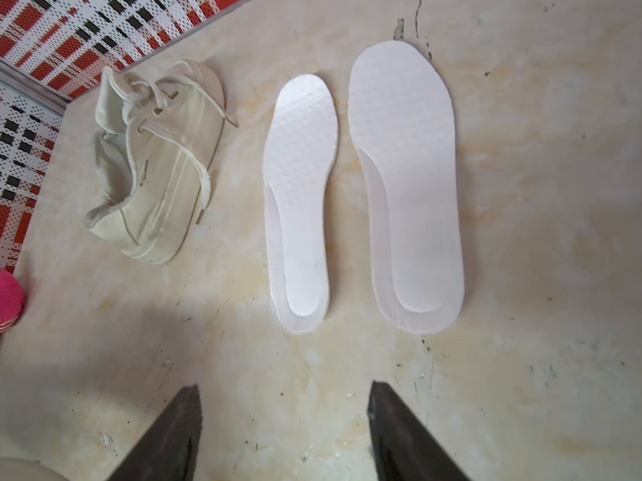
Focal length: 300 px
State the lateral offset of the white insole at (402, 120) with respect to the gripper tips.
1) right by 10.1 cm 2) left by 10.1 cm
1
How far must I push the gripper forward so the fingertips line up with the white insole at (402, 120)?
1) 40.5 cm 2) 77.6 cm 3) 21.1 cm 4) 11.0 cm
3
